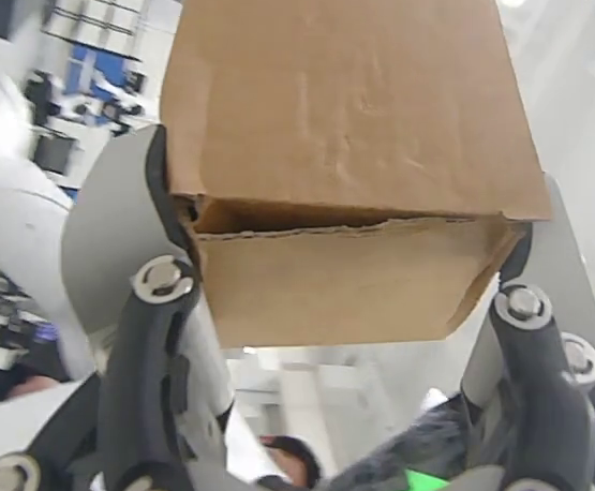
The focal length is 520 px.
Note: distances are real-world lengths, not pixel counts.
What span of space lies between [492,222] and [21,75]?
6933 mm

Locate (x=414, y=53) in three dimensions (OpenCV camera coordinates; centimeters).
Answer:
(2.8, -4.5, 11.6)

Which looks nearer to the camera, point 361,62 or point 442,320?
point 361,62

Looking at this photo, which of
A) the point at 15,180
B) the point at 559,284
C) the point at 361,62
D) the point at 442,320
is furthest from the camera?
the point at 15,180

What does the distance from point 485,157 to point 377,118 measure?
24 mm

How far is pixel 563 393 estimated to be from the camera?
0.08 m

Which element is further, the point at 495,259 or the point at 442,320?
the point at 442,320

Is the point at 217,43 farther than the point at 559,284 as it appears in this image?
Yes

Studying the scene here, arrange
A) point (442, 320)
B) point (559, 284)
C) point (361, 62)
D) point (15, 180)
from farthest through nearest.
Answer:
point (15, 180)
point (442, 320)
point (361, 62)
point (559, 284)

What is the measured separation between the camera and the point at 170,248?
0.306ft

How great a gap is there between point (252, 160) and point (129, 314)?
0.123 feet

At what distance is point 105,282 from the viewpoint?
3.64 inches

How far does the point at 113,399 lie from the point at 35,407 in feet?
1.19

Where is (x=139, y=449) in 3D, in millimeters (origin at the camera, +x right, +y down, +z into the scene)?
(-21, 27, 73)

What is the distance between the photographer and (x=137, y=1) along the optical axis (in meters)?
6.77

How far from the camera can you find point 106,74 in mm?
6758

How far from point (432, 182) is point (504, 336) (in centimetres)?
3.3

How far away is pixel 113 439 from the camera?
7.4 centimetres

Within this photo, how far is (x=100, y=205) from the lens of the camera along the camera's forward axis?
0.323ft

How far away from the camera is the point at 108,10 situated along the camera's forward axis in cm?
662.3

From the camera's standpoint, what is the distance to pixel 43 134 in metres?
5.98

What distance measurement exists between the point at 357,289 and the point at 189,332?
0.162ft

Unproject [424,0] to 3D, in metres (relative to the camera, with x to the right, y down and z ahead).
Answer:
(0.032, -0.062, 0.122)
